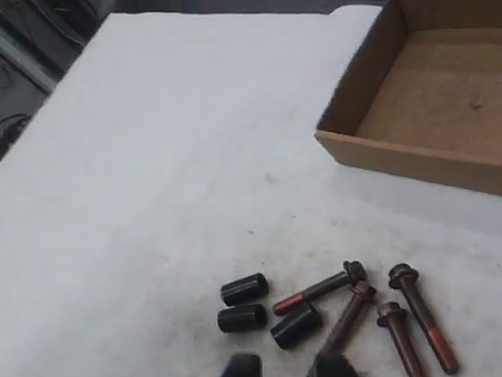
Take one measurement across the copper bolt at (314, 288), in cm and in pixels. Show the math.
Real span ≈ 7.4 cm
Endpoints: (272, 307), (362, 267)
Span in pixels = √((362 - 272)² + (307 - 267)²) = 98 px
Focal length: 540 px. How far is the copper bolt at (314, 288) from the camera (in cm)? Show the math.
Depth = focal length × real span / span in pixels = 540 × 7.4 / 98 = 40.8 cm
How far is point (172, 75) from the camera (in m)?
0.644
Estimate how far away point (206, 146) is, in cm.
54.4
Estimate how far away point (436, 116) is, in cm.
41.8
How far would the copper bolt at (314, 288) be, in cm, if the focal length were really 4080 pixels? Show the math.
Depth = focal length × real span / span in pixels = 4080 × 7.4 / 98 = 308.1 cm
